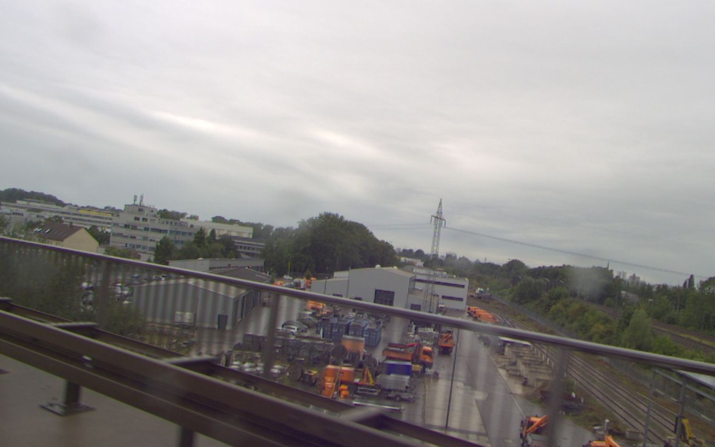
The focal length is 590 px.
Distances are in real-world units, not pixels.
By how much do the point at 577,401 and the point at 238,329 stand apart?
229 feet

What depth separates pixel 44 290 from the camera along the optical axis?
269 inches

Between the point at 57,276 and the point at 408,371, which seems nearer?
the point at 57,276

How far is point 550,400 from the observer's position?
221 feet

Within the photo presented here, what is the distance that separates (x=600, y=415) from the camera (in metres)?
63.9

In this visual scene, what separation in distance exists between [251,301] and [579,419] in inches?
2578

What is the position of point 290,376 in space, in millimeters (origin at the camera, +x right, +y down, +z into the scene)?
(-7364, 16456, 65970)

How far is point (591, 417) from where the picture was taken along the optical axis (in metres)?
61.6

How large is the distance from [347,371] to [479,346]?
61.7 m

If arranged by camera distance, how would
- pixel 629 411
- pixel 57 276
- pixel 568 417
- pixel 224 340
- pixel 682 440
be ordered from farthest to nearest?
pixel 629 411
pixel 568 417
pixel 682 440
pixel 57 276
pixel 224 340

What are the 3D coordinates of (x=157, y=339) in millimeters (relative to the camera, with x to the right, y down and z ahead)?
(-1789, 1018, 5514)

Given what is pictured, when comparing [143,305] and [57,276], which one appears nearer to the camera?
[143,305]

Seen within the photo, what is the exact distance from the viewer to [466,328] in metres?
3.56

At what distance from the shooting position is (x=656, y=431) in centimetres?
6075

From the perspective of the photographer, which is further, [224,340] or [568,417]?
[568,417]

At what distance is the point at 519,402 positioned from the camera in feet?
222

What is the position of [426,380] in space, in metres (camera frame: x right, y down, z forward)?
(8.87, 19.37, 74.22)

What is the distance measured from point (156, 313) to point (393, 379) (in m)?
62.1

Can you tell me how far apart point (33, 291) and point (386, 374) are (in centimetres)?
6299

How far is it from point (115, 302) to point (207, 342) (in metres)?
1.37

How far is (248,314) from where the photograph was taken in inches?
187

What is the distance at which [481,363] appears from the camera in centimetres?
353

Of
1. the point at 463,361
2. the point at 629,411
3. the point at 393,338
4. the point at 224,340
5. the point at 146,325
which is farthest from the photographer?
the point at 629,411
